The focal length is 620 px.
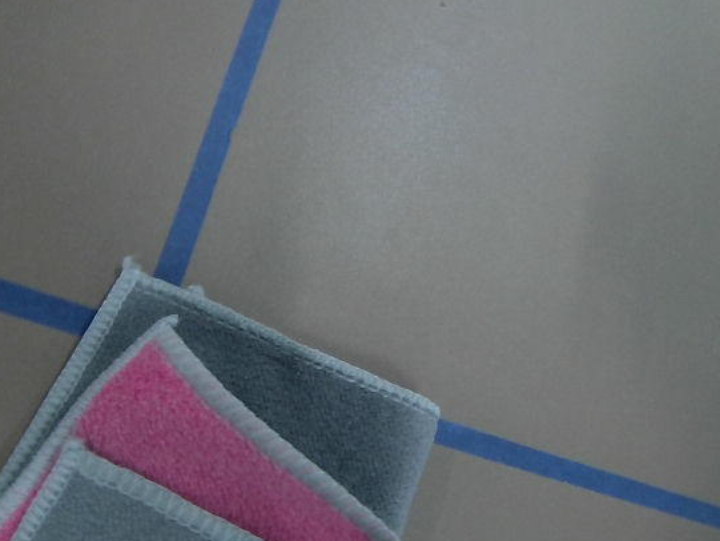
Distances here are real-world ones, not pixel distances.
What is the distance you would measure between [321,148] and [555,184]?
11.7 centimetres

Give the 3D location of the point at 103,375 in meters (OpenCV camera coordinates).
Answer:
(-0.081, 0.033, 0.196)

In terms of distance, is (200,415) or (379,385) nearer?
(200,415)

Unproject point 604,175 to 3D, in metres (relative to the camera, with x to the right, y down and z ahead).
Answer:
(0.122, -0.047, 0.307)

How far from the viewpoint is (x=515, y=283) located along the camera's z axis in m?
0.277

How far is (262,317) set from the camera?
0.762ft

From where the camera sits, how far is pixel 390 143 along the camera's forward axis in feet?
0.874

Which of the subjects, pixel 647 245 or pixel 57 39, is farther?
pixel 647 245

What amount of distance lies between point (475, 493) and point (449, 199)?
12.5 centimetres

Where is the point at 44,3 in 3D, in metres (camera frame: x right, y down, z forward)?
(-0.114, -0.096, 0.225)

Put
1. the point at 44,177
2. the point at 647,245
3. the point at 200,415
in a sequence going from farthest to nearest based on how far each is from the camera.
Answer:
the point at 647,245 > the point at 44,177 > the point at 200,415

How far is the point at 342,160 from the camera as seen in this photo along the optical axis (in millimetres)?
257

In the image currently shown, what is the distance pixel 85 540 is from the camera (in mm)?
182

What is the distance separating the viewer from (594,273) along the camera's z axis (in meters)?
0.294

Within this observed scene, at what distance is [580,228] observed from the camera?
0.296 meters

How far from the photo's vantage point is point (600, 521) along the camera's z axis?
271mm

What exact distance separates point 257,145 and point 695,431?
0.247 metres

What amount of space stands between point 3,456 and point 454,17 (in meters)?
0.254

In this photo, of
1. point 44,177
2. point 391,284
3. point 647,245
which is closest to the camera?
point 44,177

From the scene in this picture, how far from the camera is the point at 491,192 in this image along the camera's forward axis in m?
0.281

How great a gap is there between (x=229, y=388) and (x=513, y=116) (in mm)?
182

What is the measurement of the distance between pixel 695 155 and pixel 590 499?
0.631ft

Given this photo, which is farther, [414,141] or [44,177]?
[414,141]
